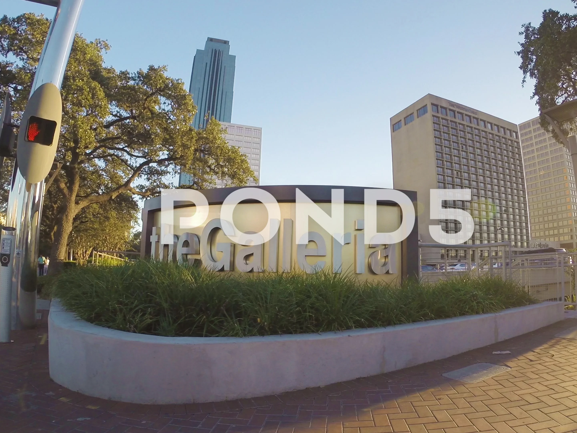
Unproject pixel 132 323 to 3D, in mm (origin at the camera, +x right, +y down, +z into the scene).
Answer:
(-1582, 1090, 4274)

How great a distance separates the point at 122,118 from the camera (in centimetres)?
1740

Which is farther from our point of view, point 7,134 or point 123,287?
point 7,134

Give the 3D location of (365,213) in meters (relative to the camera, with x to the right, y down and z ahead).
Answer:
(1.73, -0.07, 8.99)

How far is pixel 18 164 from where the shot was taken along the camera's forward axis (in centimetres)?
662

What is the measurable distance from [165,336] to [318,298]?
5.38 feet

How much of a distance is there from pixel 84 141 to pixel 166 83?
4617mm

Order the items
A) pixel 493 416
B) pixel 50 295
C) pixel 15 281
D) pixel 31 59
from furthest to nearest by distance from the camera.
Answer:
pixel 31 59 → pixel 50 295 → pixel 15 281 → pixel 493 416

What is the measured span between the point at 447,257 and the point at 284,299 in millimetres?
5435

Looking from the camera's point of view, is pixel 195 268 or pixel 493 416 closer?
pixel 493 416

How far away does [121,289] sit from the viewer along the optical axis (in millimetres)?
4750

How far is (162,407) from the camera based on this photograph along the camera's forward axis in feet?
11.9

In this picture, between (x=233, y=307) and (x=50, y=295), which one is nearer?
(x=233, y=307)

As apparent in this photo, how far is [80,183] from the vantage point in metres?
21.1

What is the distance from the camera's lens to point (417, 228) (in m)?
9.25

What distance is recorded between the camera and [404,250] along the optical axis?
9043mm

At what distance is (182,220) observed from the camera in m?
10.4

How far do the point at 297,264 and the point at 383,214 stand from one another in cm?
229

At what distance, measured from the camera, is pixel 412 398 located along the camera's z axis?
3.59 m

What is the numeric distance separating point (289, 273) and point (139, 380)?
266cm

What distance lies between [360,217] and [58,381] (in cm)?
632

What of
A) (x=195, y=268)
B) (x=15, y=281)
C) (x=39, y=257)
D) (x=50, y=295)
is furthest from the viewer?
(x=39, y=257)

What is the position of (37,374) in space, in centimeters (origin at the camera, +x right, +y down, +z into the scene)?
(-272, 173, 464)
